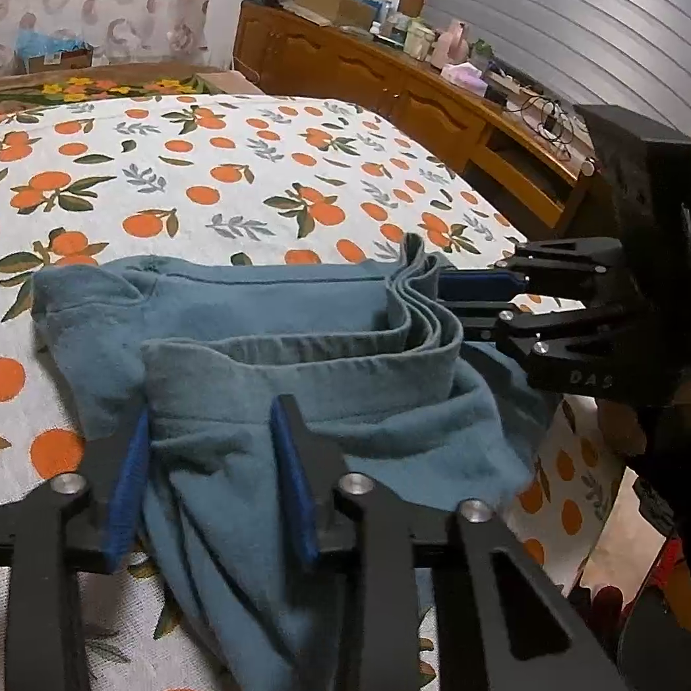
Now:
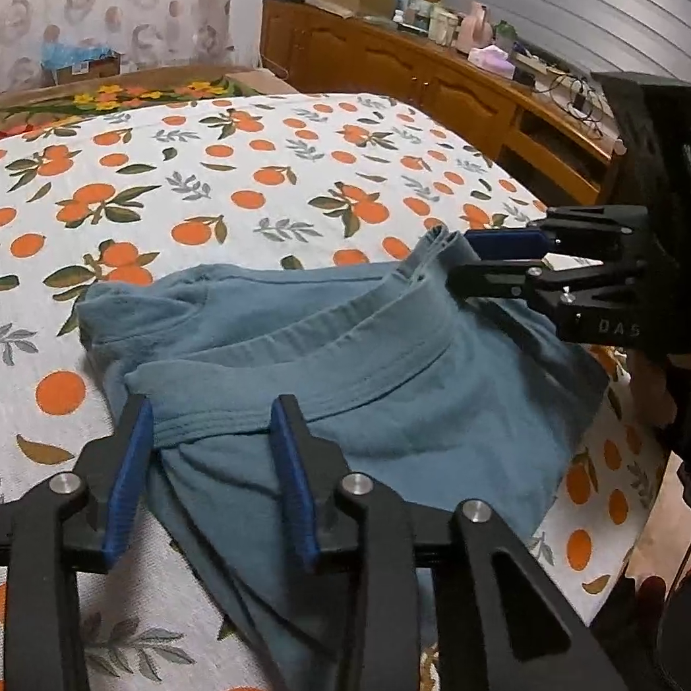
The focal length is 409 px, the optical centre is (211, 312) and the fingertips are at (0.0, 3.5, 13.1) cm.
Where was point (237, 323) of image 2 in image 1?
[187, 316]
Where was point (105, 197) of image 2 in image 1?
[60, 185]
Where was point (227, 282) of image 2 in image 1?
[174, 278]
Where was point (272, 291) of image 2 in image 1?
[223, 288]
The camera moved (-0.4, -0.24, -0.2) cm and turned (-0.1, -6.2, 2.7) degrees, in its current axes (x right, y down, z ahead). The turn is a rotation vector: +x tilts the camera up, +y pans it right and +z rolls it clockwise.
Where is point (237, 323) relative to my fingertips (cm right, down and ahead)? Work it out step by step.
In image 1: (187, 316)
Lens distortion: small
Without the rotation = (187, 316) rotated by (0.1, 6.2, -2.7) degrees = (231, 315)
Parallax in y = 315 − 323 = -8 px, too small to triangulate
Estimated depth ≈ 14.5 cm
Right of the camera = (x − centre x) × depth ÷ focal length = (237 − 211) × 14.5 ÷ 409 = 0.9 cm
Down from the camera = (y − centre y) × depth ÷ focal length = (323 − 312) × 14.5 ÷ 409 = 0.4 cm
From the fingertips = (right, down, depth) − fingertips = (0.9, 0.4, 14.5) − (0.0, 3.5, 13.1) = (0.9, -3.1, 1.4) cm
Would closing now pinch that exact spot? no
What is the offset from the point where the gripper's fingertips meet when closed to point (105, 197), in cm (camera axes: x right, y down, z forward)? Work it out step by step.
In image 1: (60, 185)
Lens distortion: too large to triangulate
Estimated depth ≈ 21.1 cm
Right of the camera ≈ -5.8 cm
Down from the camera ≈ -6.2 cm
From the fingertips = (right, down, depth) − fingertips = (-5.8, -6.2, 21.1) − (0.0, 3.5, 13.1) = (-5.8, -9.7, 8.0) cm
Would closing now pinch that exact spot? no
